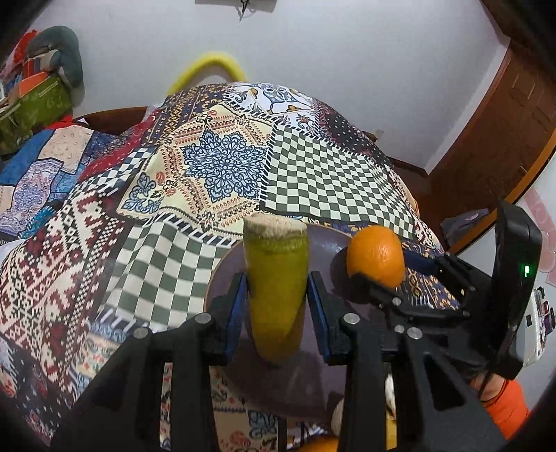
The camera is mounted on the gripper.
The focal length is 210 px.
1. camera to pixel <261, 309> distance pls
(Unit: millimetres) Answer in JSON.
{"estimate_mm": 109}
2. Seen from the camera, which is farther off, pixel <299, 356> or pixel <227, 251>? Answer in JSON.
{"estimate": "pixel <227, 251>"}
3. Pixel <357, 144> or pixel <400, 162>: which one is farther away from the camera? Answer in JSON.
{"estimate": "pixel <400, 162>"}
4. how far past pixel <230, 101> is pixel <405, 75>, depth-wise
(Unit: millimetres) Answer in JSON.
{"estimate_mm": 696}
